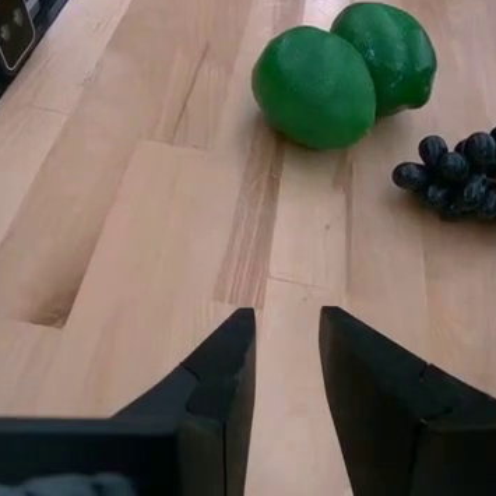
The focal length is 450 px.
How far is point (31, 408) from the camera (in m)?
0.192
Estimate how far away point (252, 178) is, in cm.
28.2
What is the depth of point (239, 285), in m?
0.241
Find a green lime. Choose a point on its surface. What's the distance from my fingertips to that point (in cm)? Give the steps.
Where the fingertips would meet: at (286, 324), depth ≈ 10.9 cm
Green lime: at (313, 85), depth ≈ 26.1 cm
Ahead = object depth - fingertip depth = 26.1 - 10.9 = 15.2 cm
Right of the fingertips ≈ 3.1 cm
Down from the fingertips ≈ -11.2 cm
Distance = sqrt(ahead^2 + right^2 + down^2) = sqrt(15.2^2 + 3.1^2 + (-11.2)^2) = 19.1 cm
